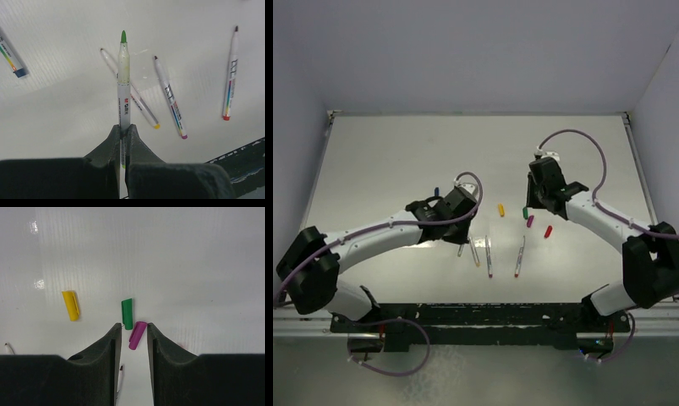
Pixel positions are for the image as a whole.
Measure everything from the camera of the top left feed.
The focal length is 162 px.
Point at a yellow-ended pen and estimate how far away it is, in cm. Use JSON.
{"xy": [136, 104], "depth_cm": 21.8}
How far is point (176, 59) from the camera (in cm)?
21.0
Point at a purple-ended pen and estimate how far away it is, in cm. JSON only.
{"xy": [170, 99], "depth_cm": 21.9}
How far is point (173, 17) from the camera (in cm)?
19.3
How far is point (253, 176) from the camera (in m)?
0.314
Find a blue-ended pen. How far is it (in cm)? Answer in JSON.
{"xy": [10, 58], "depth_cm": 16.6}
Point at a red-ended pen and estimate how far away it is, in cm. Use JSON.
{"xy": [230, 78], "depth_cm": 22.9}
